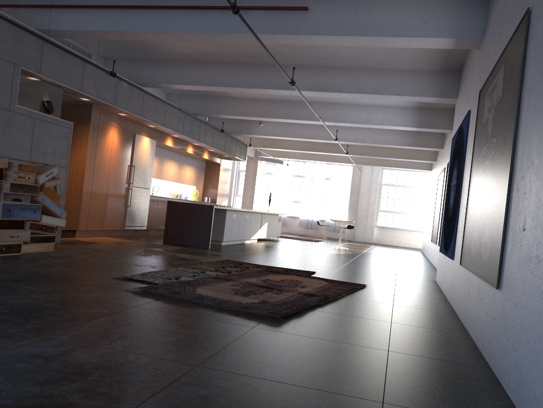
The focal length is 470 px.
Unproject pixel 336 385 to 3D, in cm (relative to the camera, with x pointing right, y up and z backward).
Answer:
(27, -100, -275)

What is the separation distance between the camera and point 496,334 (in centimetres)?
343

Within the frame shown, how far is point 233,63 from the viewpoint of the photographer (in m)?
9.85

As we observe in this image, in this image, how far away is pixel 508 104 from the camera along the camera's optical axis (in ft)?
12.8

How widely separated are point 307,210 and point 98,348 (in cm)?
2107

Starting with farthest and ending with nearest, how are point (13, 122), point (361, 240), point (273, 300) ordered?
point (361, 240)
point (13, 122)
point (273, 300)

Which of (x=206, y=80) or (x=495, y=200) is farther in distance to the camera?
(x=206, y=80)

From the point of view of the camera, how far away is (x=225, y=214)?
11.6 metres

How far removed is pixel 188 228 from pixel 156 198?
2.29 metres

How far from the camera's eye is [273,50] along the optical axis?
877cm

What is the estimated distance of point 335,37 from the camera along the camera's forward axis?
257 inches

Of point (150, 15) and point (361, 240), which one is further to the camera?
point (361, 240)

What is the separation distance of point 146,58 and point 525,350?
31.7 ft

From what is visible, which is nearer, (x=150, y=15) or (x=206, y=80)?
(x=150, y=15)

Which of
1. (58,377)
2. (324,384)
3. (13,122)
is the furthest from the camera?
(13,122)

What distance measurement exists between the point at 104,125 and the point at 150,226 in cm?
317

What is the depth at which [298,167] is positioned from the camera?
24.3 m

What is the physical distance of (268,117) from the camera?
12.7 m

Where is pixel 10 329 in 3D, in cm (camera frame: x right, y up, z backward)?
(-186, -76, -311)

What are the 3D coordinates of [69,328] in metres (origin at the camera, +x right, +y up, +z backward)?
(-1.55, -0.80, -3.28)

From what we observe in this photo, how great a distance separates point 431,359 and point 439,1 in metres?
4.76

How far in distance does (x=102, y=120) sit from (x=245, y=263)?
15.0ft

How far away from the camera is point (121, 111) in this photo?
9.94m
